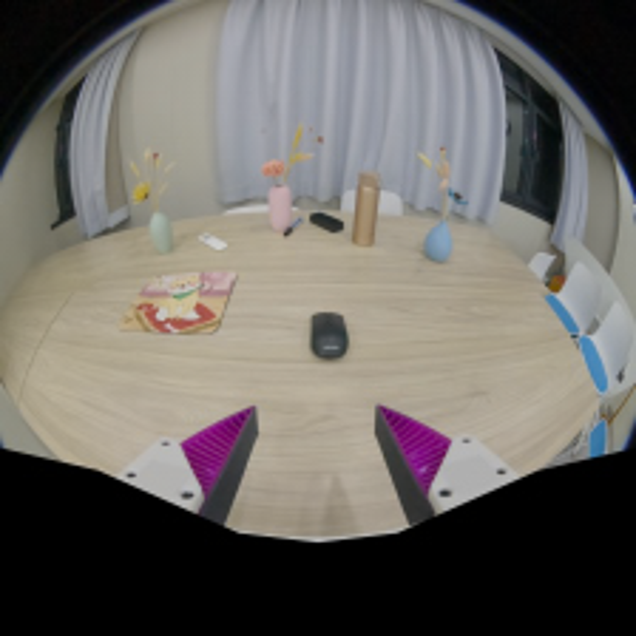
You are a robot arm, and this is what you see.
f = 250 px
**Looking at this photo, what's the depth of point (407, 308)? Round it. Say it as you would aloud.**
Fifty centimetres

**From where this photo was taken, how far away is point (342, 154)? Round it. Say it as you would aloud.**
One hundred nine centimetres

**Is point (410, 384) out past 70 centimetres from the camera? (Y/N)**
N

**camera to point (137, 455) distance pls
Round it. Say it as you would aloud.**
Twenty-three centimetres

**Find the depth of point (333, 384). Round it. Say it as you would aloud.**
Thirty-six centimetres

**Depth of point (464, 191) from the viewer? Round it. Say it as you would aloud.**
One hundred twenty-one centimetres

